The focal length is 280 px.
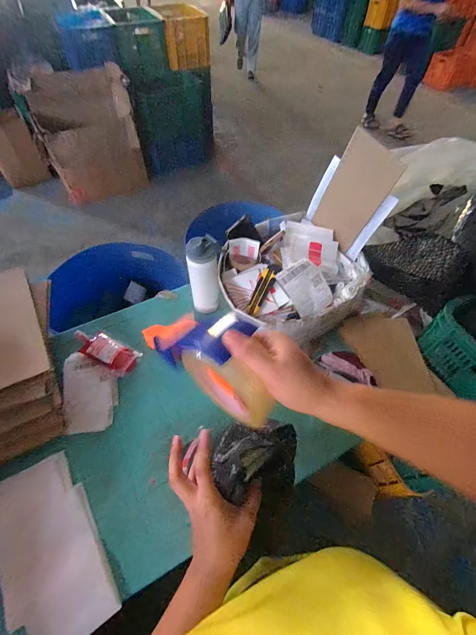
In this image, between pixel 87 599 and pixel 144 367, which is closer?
pixel 87 599

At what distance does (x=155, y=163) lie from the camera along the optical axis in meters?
2.381

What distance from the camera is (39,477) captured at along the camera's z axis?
0.572 metres

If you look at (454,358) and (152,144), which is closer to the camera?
(454,358)

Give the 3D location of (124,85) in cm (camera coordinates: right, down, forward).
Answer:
(-81.5, -167.2, 205.2)

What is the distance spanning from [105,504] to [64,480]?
3.80 inches

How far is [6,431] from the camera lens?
1.821ft

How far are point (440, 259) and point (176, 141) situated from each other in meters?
2.400

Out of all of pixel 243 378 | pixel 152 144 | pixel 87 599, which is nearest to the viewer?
pixel 243 378

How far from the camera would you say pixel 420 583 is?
0.328 meters

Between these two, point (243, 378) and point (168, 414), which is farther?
point (168, 414)

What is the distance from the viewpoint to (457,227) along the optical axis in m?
0.659

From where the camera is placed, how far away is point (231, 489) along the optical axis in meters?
0.353

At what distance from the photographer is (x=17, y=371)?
59.4cm

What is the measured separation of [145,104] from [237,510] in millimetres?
2765

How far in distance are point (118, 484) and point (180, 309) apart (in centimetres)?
48.3

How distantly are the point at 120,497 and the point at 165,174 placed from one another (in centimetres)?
246.2

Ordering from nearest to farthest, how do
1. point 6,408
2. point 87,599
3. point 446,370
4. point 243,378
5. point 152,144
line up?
1. point 243,378
2. point 87,599
3. point 6,408
4. point 446,370
5. point 152,144

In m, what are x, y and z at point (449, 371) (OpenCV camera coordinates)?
(0.494, 0.126, 0.664)

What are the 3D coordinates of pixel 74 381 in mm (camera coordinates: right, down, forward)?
(-389, 154, 680)

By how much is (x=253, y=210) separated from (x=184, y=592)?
173.5cm

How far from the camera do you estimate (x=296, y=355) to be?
10.81 inches

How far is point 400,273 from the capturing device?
2.464 ft
